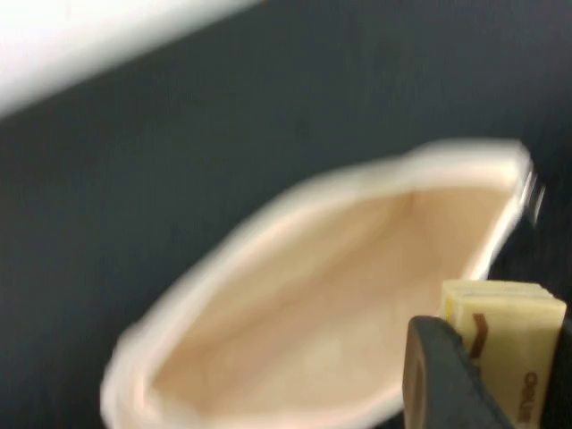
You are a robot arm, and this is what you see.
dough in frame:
false
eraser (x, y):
[502, 344]
